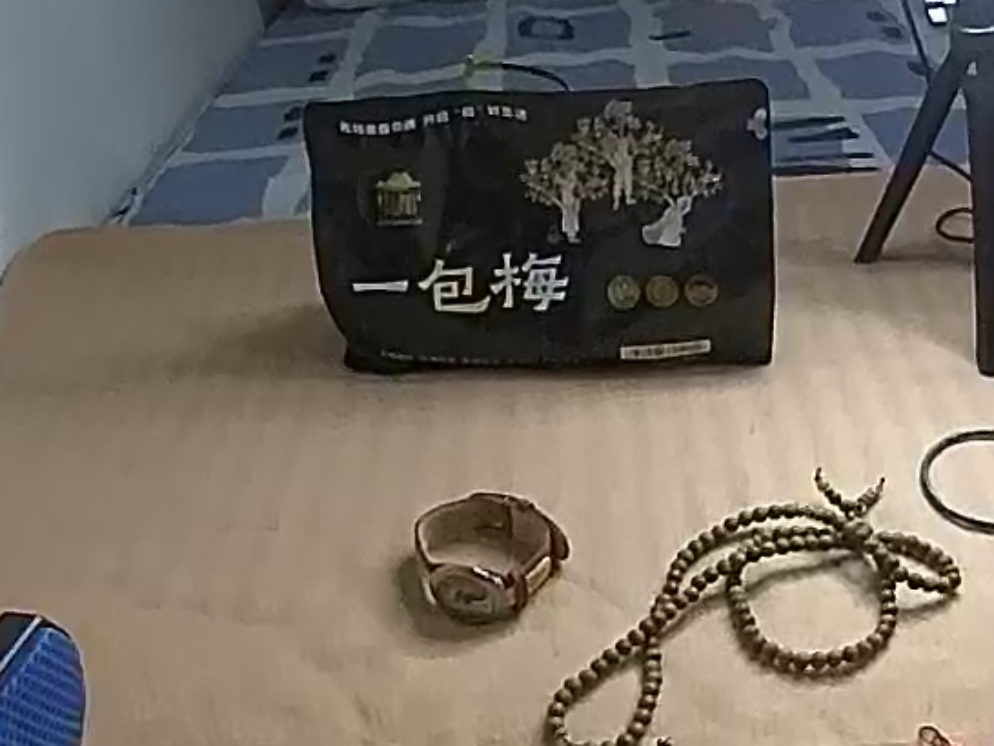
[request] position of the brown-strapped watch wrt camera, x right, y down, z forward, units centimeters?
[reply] [-2.4, 11.1, 43.9]
